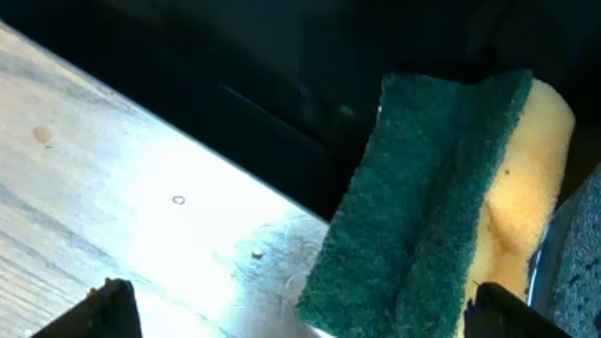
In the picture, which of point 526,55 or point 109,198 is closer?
point 526,55

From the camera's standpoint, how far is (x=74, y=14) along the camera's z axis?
18.5 cm

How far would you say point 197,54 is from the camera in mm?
195

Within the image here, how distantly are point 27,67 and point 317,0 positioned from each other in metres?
0.117

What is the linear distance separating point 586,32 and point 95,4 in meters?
0.170

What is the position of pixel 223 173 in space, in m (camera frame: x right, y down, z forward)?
(-0.030, 0.002, 0.213)

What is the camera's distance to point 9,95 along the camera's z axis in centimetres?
21.4

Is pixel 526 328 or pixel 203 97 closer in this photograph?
pixel 526 328

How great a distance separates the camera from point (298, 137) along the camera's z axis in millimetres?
201

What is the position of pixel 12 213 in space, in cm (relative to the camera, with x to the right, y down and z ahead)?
(-12.5, 1.9, 23.5)

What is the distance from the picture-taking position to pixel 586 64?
176 mm

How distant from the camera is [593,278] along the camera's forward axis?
0.203m

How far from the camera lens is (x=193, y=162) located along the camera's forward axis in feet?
0.699

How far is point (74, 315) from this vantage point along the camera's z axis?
0.264ft

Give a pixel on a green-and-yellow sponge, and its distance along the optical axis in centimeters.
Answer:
[433, 220], 14.4 centimeters

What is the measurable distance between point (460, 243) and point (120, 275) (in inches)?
6.31

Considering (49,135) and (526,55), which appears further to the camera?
(49,135)
